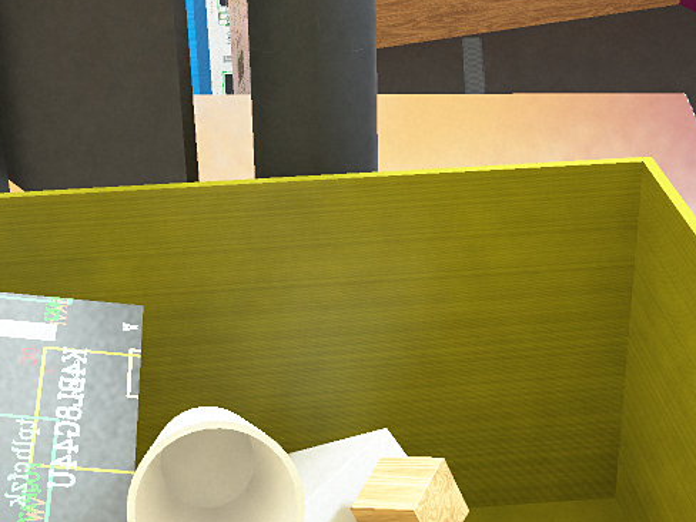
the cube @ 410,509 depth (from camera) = 63.0 centimeters
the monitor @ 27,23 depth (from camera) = 93.8 centimeters
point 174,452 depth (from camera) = 63.0 centimeters
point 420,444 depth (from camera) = 82.5 centimeters
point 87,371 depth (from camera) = 60.7 centimeters
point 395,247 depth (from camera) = 76.7 centimeters
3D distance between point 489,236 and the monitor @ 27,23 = 36.2 centimeters
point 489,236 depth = 76.9 centimeters
